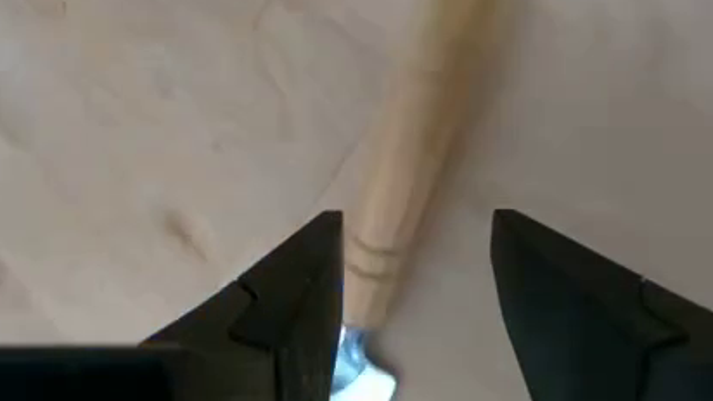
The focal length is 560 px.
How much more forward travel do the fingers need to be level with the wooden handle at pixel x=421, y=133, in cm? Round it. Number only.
3
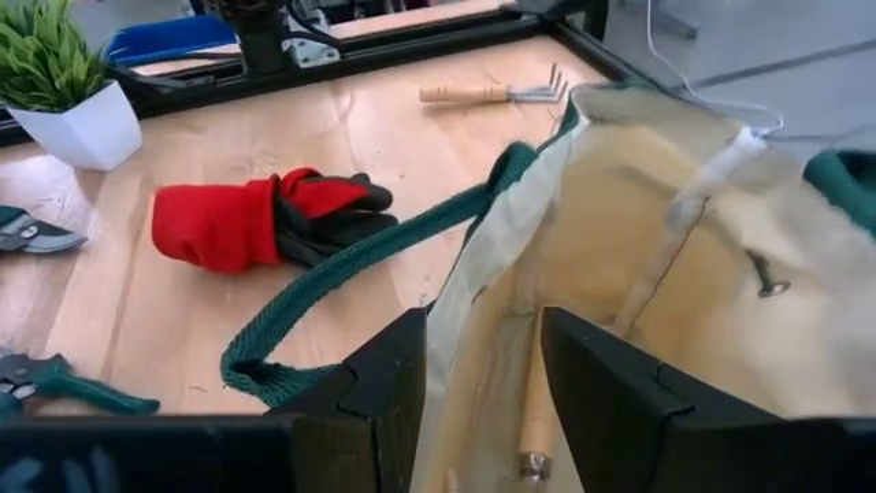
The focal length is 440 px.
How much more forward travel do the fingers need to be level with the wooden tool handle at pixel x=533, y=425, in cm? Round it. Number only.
8
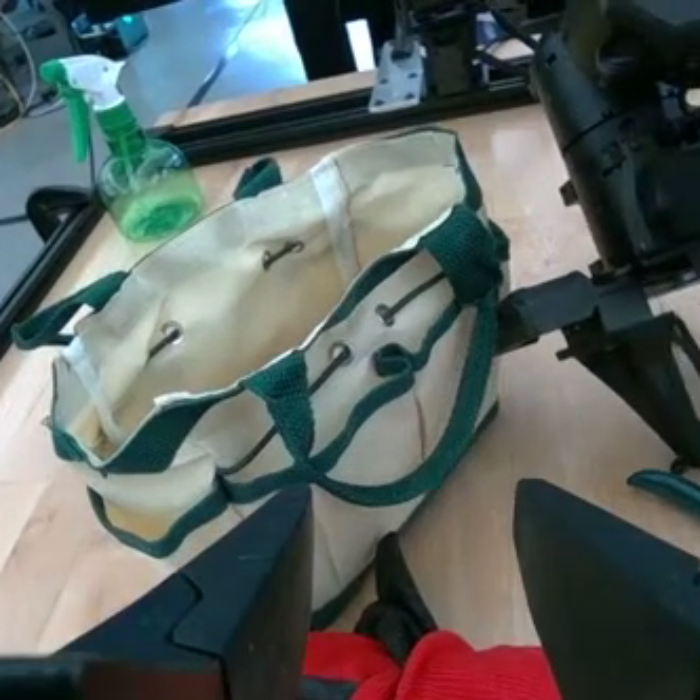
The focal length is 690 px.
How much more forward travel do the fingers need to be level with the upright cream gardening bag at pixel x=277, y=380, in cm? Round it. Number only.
12
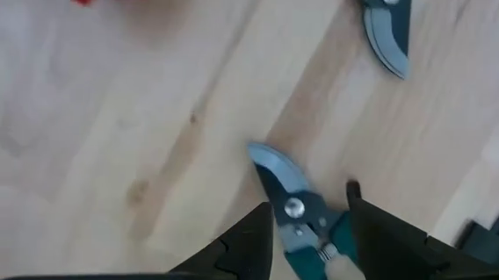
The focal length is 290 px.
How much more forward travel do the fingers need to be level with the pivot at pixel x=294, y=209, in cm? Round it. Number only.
6
